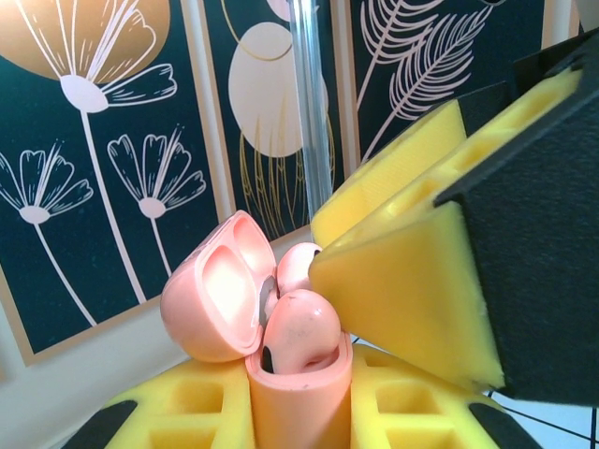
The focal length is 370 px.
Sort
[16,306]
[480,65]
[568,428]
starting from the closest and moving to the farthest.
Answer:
[568,428] < [16,306] < [480,65]

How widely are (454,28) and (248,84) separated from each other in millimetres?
355

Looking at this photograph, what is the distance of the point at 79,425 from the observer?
491 mm

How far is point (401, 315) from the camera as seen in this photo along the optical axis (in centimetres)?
6.7

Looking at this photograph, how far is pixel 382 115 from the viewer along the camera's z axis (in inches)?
27.92

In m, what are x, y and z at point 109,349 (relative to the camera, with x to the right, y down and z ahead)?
(-0.265, 0.173, 0.517)

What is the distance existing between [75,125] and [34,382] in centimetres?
32.0

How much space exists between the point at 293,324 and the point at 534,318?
0.04 m

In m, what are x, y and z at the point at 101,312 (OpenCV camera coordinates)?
(-0.270, 0.119, 0.505)

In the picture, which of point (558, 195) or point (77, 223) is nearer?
point (558, 195)

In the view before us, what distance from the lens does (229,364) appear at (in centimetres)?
7.3

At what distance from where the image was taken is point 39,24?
42.0cm

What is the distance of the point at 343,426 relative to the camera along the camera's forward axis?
0.227 ft

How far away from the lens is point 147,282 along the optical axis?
554 mm

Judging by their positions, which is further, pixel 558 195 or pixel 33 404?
pixel 33 404

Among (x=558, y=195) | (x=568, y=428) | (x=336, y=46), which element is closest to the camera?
(x=558, y=195)

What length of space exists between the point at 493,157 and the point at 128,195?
53.6 cm

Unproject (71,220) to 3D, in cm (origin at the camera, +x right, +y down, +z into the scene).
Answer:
(-28.7, -0.8, 46.6)

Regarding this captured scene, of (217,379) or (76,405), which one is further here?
(76,405)

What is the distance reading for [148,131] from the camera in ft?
1.74

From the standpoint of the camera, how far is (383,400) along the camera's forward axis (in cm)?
6.9

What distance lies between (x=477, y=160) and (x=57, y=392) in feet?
1.88
